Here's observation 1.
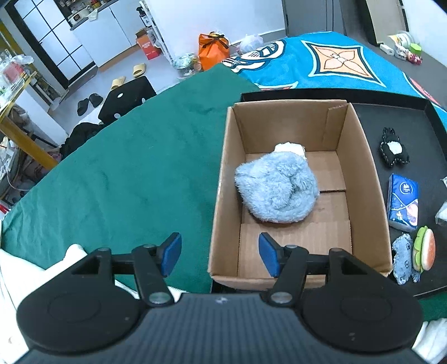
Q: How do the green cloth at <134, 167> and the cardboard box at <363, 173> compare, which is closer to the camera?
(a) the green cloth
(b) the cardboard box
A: b
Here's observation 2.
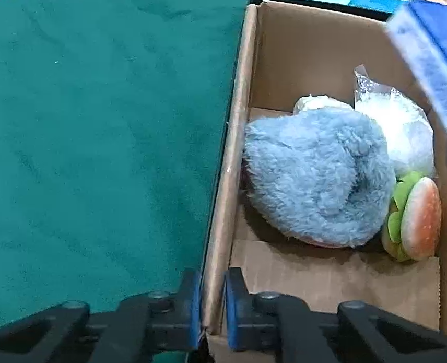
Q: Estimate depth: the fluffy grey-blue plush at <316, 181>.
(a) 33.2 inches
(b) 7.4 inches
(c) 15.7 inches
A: b
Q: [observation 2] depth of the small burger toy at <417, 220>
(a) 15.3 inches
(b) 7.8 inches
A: b
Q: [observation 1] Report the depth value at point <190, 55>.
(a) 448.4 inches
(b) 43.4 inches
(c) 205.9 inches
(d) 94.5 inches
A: b
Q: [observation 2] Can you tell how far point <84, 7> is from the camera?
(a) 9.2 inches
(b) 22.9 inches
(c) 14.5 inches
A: c
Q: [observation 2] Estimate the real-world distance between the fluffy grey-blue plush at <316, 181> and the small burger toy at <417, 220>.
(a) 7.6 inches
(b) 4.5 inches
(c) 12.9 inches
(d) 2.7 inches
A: d
